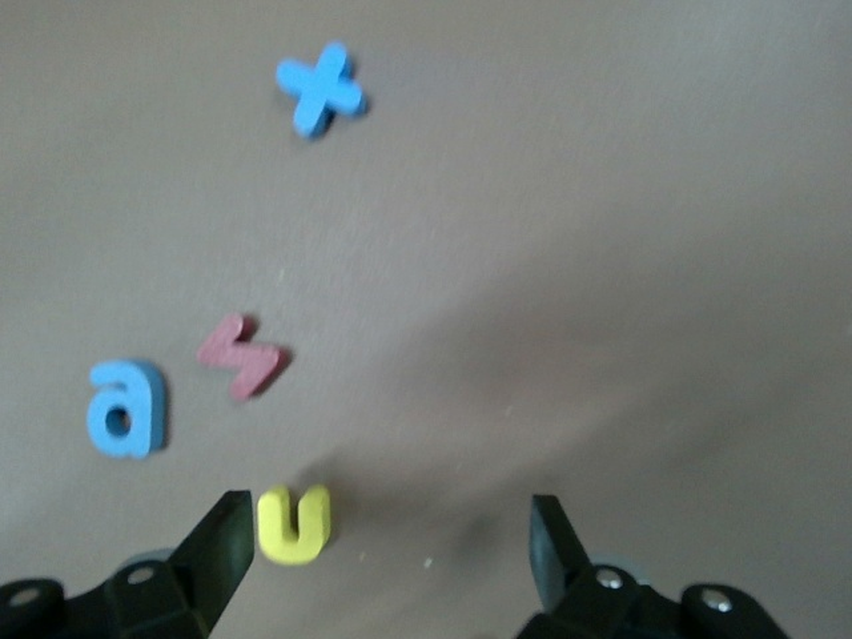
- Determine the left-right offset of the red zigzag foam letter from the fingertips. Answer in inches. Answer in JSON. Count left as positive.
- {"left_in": 1.8}
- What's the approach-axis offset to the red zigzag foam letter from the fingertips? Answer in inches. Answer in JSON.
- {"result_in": 0.7}
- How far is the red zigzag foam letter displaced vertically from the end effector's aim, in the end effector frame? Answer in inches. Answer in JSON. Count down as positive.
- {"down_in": -1.7}
